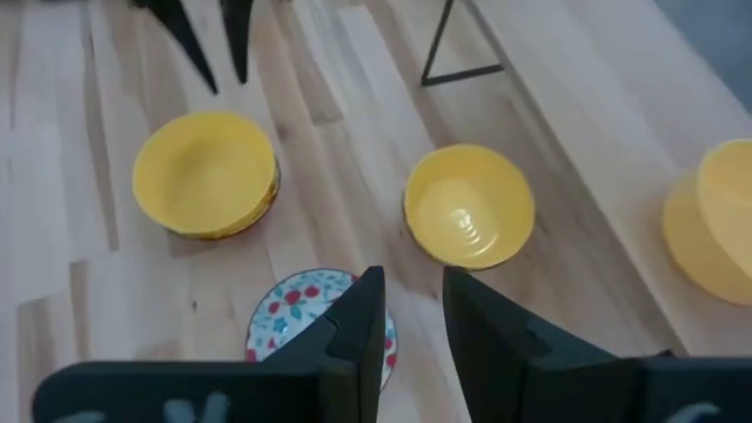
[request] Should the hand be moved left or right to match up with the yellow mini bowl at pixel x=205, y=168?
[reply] left
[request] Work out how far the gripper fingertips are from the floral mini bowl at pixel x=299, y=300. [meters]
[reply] roughly 0.254 m
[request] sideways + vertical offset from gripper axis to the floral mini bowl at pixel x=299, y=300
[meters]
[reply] left 0.082 m / down 0.138 m
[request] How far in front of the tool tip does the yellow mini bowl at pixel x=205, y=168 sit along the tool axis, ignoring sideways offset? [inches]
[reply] roughly 10.7 in
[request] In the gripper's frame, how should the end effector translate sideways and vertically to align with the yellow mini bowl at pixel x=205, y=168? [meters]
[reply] left 0.182 m / down 0.035 m
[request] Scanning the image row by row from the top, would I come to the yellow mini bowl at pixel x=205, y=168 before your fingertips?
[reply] yes
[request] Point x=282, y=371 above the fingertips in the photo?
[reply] no
